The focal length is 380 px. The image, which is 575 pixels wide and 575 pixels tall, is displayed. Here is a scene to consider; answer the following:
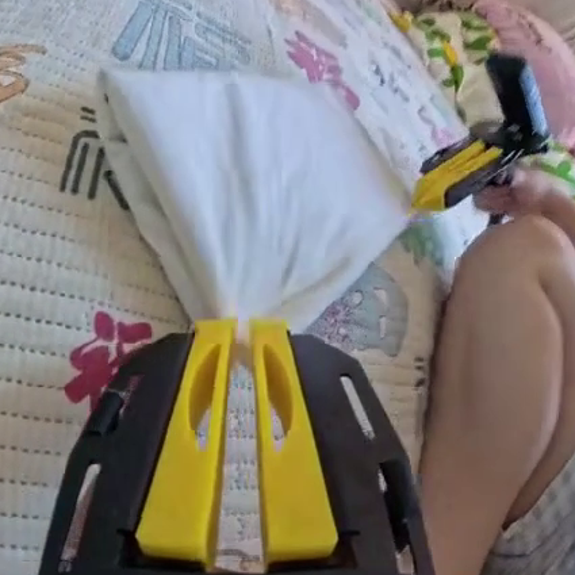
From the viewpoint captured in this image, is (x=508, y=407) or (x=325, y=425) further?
(x=508, y=407)

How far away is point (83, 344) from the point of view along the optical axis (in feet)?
0.485

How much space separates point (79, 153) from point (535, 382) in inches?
14.64

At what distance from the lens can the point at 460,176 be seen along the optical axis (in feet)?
1.104

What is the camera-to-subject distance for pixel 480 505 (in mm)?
269

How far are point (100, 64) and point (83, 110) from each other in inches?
2.00

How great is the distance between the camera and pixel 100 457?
0.069m

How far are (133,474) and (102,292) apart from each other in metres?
0.115

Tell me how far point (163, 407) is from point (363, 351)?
212 mm

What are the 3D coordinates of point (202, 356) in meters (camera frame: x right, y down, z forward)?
(-0.024, 0.019, 0.102)

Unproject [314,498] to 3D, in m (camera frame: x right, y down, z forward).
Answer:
(0.006, 0.040, 0.066)

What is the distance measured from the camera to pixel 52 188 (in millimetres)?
160

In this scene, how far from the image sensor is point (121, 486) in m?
0.063

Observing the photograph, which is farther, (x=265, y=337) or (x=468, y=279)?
(x=468, y=279)

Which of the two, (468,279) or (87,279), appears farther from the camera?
(468,279)

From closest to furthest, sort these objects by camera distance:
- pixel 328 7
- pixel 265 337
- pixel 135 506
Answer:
pixel 135 506 → pixel 265 337 → pixel 328 7

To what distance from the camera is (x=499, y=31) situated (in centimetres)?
120.4

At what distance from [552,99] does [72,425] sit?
1550 mm

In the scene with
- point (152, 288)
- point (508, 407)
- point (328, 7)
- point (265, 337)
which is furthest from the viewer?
point (328, 7)

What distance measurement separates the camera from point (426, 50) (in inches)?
41.62

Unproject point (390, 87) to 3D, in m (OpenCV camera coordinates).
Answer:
(0.191, -0.359, 0.625)

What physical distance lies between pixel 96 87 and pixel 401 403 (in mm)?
318

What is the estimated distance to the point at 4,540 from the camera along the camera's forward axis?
99 mm
